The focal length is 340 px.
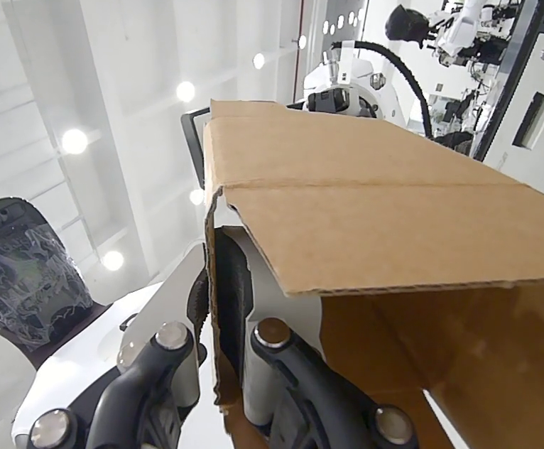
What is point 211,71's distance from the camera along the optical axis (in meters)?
5.60

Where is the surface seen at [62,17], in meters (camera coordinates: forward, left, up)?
(3.433, 2.188, 2.153)

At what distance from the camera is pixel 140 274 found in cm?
501.9

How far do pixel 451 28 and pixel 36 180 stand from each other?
368.0 centimetres

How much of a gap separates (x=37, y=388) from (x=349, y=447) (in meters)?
0.42

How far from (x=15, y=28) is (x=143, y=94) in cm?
161.1

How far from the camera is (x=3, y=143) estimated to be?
9.710 ft

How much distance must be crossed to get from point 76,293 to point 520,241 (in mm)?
505

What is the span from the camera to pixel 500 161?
0.85m

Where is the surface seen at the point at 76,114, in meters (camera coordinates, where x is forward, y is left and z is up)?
(3.767, 2.248, 1.251)

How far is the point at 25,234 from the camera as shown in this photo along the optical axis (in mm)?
426

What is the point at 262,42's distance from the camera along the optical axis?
21.677ft

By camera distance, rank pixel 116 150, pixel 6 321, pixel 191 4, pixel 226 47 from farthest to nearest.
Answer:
pixel 226 47 → pixel 191 4 → pixel 116 150 → pixel 6 321

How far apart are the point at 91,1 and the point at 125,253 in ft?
9.85

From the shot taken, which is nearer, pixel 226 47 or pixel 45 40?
pixel 45 40

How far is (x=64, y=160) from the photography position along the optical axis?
12.205 ft

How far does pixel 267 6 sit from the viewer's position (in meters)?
6.49

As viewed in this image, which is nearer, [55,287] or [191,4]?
[55,287]

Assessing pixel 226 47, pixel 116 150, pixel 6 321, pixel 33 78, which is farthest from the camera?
pixel 226 47

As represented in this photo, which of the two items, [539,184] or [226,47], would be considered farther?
[226,47]

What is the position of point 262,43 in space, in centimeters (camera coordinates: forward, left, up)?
(661.2, 23.3, 337.0)

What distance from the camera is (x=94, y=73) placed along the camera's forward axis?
3.64m
